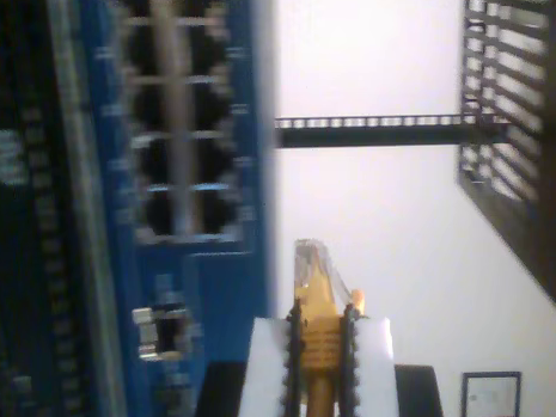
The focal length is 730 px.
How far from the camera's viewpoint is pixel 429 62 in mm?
2649

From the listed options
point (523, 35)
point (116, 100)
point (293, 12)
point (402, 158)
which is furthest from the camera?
point (402, 158)

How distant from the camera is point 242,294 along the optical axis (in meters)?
0.20

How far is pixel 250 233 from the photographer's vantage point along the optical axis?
7.81 inches

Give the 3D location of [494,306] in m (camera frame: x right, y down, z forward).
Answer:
(1.028, 0.467, 3.433)

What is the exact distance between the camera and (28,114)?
17.6 cm

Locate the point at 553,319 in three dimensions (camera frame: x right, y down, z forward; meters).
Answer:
(1.316, 0.533, 3.450)

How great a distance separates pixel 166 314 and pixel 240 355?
24 millimetres

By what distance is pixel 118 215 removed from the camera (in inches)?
7.67

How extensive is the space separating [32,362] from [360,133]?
0.79 m

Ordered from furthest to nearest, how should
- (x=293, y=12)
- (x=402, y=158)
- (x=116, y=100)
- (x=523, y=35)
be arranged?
(x=402, y=158), (x=293, y=12), (x=523, y=35), (x=116, y=100)

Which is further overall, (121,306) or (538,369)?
(538,369)

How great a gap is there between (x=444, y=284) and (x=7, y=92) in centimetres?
333.5

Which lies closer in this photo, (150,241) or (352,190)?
(150,241)

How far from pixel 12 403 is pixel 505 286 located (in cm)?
339.8

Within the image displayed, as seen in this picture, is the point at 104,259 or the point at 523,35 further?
the point at 523,35

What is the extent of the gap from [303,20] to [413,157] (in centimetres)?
84.5

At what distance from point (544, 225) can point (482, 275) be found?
3.06 meters

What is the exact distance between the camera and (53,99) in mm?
177

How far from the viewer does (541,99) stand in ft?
1.35

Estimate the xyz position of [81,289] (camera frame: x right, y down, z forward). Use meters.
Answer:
(-0.050, 0.021, 0.194)

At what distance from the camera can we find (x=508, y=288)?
3.39m

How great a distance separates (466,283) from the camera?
3.38 m
